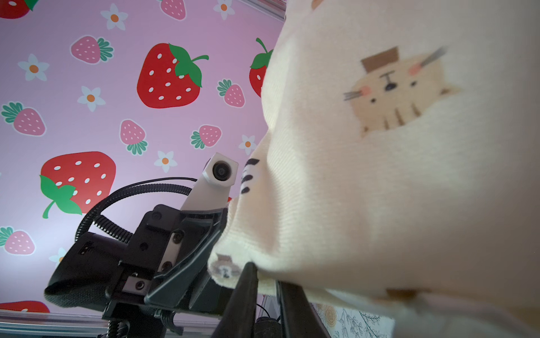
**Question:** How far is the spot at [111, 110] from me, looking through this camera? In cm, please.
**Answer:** Around 54.2 cm.

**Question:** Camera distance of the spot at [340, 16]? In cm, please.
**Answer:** Around 9.2 cm.

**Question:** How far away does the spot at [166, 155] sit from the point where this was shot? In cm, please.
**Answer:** Around 58.5 cm.

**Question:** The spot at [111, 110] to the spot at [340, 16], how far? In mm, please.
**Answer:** Around 666 mm.

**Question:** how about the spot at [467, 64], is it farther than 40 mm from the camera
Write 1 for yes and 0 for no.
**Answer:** 1

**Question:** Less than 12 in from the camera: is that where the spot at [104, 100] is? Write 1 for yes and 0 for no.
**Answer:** 0

